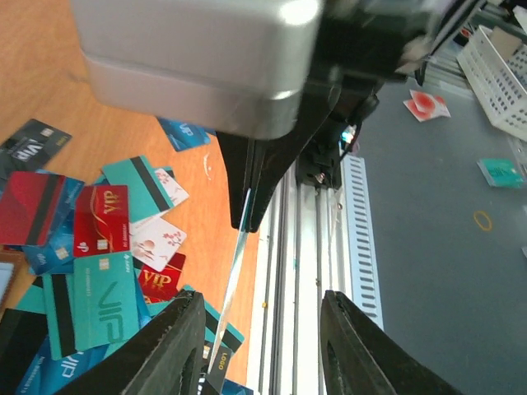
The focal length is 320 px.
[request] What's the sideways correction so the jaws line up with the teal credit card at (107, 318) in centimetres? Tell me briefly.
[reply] That's 14.8 centimetres left.
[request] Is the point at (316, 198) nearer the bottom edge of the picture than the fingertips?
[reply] No.
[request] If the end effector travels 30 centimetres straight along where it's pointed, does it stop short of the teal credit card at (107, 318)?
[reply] No.
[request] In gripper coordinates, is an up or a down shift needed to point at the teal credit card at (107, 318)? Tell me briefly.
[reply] You'd move down.
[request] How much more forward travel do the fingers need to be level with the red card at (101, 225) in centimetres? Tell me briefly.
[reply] 21.9 centimetres ahead.
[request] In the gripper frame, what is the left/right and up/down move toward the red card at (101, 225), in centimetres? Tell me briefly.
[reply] The gripper should go 17.4 centimetres left and 10.7 centimetres down.
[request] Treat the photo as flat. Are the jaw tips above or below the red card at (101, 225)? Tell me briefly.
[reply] In the photo, the jaw tips are below the red card at (101, 225).
